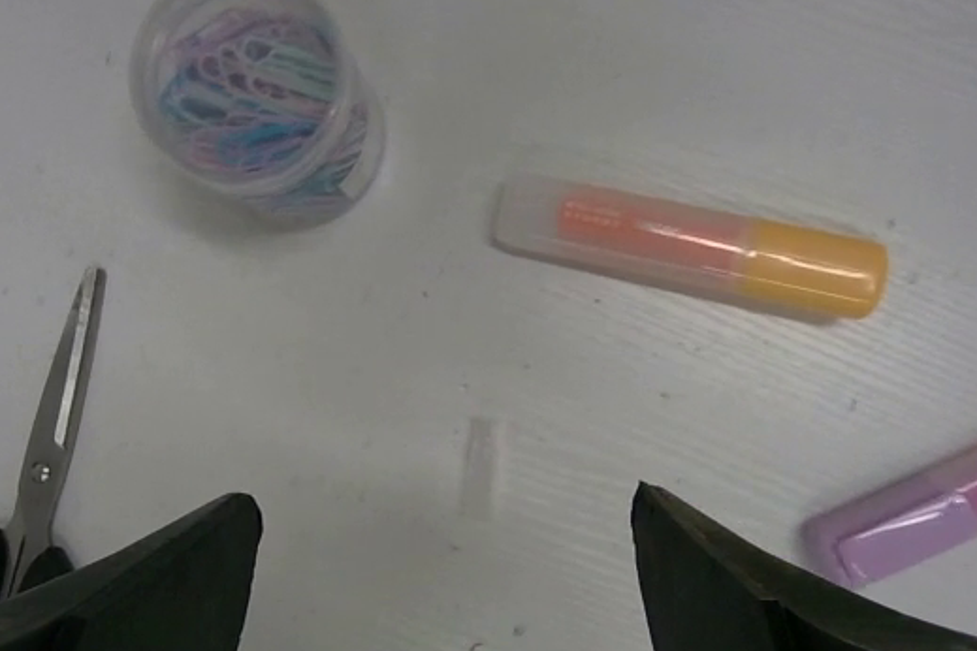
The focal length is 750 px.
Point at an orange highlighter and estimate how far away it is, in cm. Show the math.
Pixel: (693, 253)
Edge pixels: (493, 213), (885, 289)
Size in pixels = sqrt((885 - 493)**2 + (289 - 213)**2) = 399 px
True size ~ 11.9 cm
Depth = focal length * true size / size in pixels = 750 * 11.9 / 399 = 22.4 cm
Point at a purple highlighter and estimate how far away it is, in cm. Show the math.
Pixel: (957, 503)
Edge pixels: (930, 465), (965, 542)
Size in pixels = sqrt((965 - 930)**2 + (542 - 465)**2) = 85 px
True size ~ 2.5 cm
Depth = focal length * true size / size in pixels = 750 * 2.5 / 85 = 22.1 cm
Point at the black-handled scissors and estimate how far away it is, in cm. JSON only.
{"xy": [25, 490], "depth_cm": 25.3}
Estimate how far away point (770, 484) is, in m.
0.238
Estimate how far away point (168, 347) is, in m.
0.249
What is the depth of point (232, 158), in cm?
20.0
